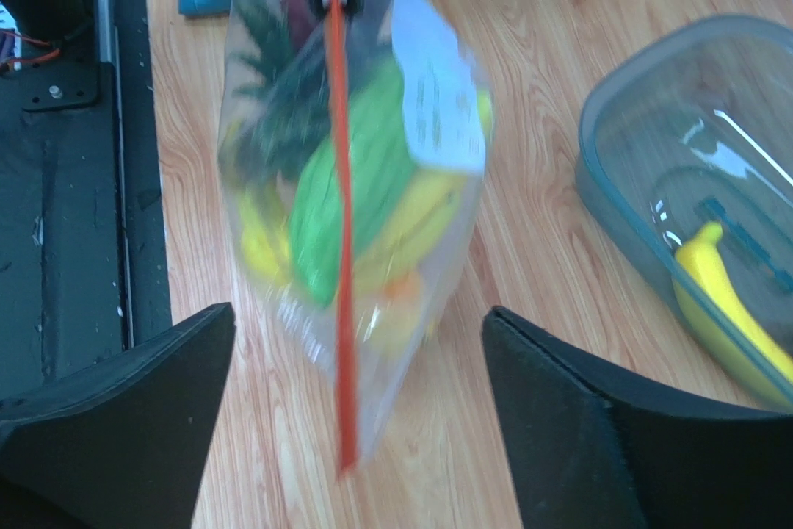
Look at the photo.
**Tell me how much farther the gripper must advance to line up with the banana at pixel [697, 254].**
about 7 in

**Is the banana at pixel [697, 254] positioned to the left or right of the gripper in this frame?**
right

